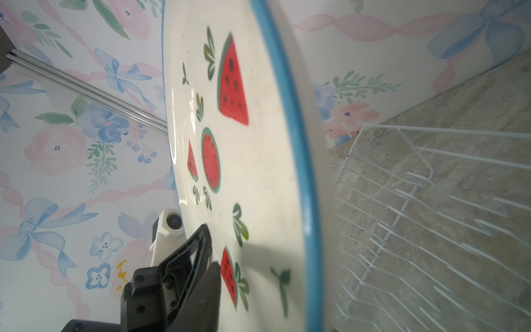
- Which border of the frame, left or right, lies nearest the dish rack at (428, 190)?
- Right.
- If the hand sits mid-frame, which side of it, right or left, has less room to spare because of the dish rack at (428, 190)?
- Right.
